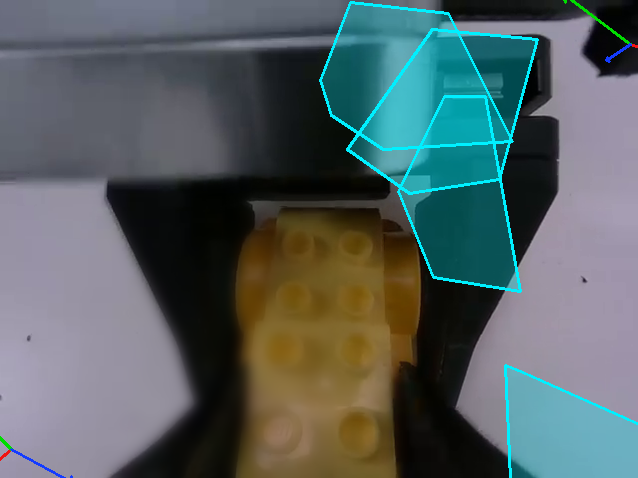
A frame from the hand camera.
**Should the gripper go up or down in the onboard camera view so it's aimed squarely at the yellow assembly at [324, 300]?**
Up

